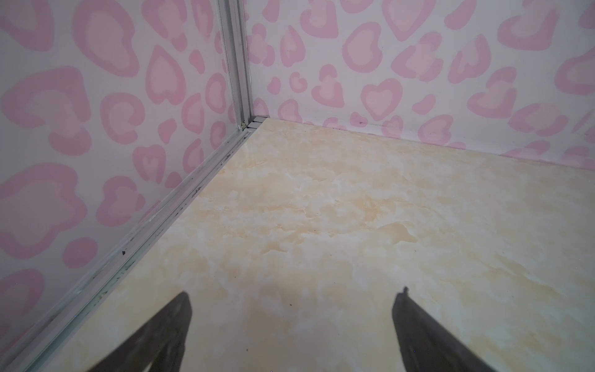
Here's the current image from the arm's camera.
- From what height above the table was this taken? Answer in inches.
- It's 8.0 in up.
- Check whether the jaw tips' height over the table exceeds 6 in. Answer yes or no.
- No
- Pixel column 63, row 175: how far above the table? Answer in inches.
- Its height is 2.6 in.
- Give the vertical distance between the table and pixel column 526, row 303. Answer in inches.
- Its height is 0.0 in.
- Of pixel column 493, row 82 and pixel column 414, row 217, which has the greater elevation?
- It's pixel column 493, row 82.
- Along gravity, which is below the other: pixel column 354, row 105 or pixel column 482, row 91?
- It's pixel column 354, row 105.
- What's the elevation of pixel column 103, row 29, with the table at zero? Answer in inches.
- Its height is 6.8 in.
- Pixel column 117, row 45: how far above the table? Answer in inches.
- It's 6.2 in up.
